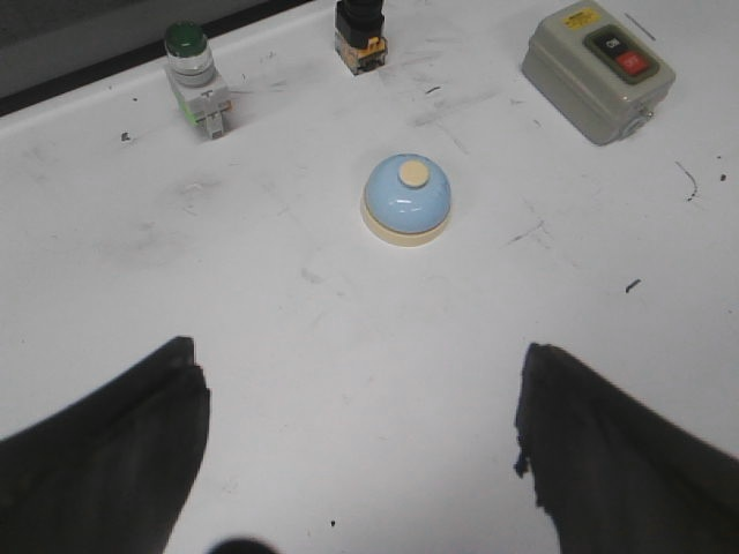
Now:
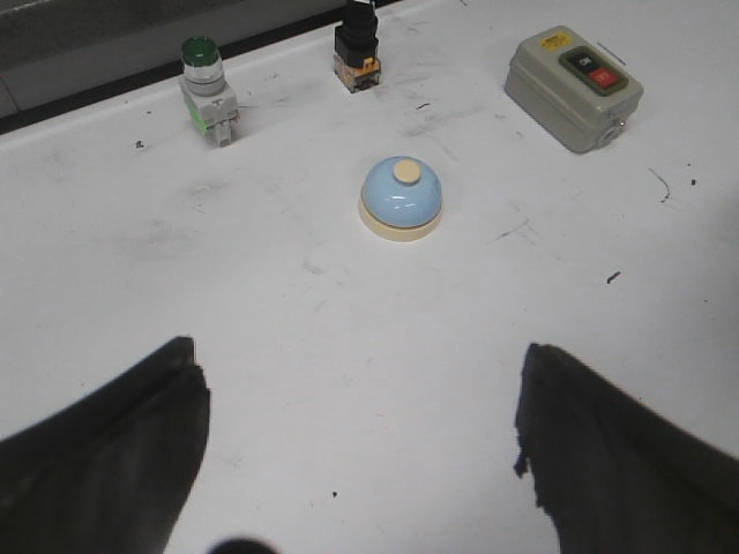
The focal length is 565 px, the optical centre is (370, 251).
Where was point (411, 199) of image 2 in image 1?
[418, 202]
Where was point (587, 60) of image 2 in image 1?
[614, 42]
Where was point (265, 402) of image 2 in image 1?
[260, 426]
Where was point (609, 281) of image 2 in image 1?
[627, 289]
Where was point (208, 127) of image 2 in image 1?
[198, 120]
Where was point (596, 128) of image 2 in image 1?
[621, 119]
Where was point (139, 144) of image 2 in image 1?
[124, 137]
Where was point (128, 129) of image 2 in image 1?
[113, 119]
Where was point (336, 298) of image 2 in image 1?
[336, 310]
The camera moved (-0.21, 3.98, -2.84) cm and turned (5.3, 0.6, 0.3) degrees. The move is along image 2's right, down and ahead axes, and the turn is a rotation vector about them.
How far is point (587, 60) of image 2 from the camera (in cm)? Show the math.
In image 1: (614, 42)
Lens distortion: small
With the camera's turn undone = (614, 42) rotated by (-5.3, -0.6, -0.3) degrees = (599, 99)
Disparity in y = 99 - 60 = 39 px
Pixels from centre = 99 - 251 = -152 px
Depth = (focal length × move down - pixels from centre × move ahead) / disparity = (565 × 3.98 - (-152) × (-2.84)) / 39 = (2248.7 - 431.68) / 39 = 1817.02 / 39 = 46.6 cm
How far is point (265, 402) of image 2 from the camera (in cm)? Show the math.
In image 1: (260, 426)
Lens distortion: small
With the camera's turn undone = (260, 426) rotated by (-5.3, -0.6, -0.3) degrees = (251, 486)
Disparity in y = 486 - 402 = 84 px
Pixels from centre = 486 - 251 = 235 px
Depth = (focal length × move down - pixels from centre × move ahead) / disparity = (565 × 3.98 - 235 × (-2.84)) / 84 = (2248.7 - (-667.4)) / 84 = 2916.1 / 84 = 34.7 cm
